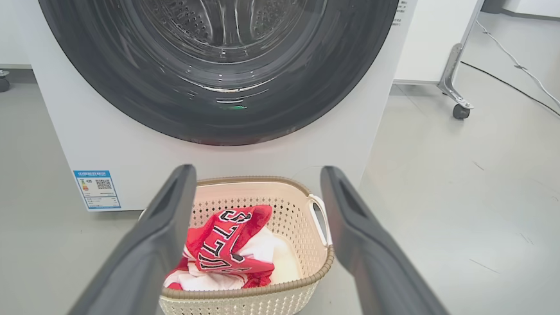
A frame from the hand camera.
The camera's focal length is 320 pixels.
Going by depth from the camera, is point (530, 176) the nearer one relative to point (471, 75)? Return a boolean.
True

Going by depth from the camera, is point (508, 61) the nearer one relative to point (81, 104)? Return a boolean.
False

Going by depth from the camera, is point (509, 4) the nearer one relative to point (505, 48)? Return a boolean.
False

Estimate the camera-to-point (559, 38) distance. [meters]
2.28

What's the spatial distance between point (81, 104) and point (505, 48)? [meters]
2.34

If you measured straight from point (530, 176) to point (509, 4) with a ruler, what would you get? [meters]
2.80

